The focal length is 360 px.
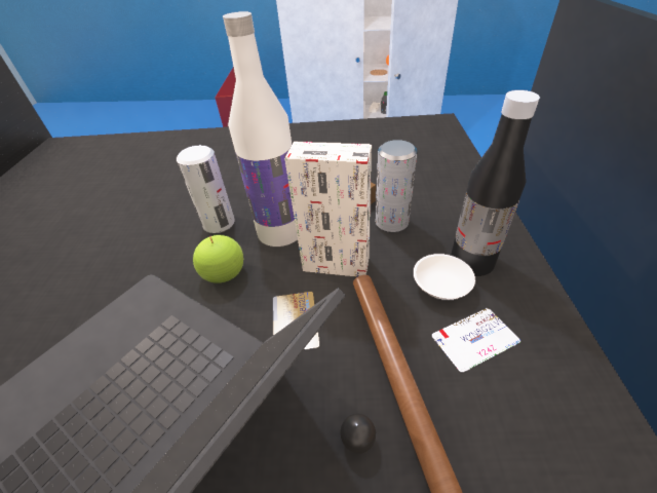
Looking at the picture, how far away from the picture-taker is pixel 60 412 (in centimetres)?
37.1

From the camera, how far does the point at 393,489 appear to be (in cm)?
31.5

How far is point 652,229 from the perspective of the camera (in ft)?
1.739

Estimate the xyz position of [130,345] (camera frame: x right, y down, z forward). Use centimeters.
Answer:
(-23.6, 11.8, 42.6)

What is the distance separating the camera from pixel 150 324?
448 millimetres

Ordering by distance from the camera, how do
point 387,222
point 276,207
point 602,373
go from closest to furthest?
point 602,373 < point 276,207 < point 387,222

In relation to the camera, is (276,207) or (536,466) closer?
(536,466)

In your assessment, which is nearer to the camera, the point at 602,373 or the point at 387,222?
the point at 602,373

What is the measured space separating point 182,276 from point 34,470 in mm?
258

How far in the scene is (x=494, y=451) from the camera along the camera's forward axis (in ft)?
1.090

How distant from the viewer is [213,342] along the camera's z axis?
42.3cm

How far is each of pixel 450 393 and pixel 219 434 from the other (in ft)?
0.880

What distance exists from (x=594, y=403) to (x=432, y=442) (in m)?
0.180

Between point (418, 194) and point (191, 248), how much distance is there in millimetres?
394

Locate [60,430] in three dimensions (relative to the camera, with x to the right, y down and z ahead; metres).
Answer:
(-0.269, 0.185, 0.357)

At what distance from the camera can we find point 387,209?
20.85 inches

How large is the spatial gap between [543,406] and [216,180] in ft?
1.616

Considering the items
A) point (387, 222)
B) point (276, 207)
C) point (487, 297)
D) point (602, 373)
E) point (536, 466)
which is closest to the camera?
point (536, 466)

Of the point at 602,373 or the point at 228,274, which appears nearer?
the point at 602,373

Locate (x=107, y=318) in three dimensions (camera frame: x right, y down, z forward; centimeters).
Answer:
(-28.4, 9.3, 45.8)

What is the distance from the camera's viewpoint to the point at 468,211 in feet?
1.428

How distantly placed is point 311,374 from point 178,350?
0.521ft

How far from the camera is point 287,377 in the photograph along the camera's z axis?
0.398m
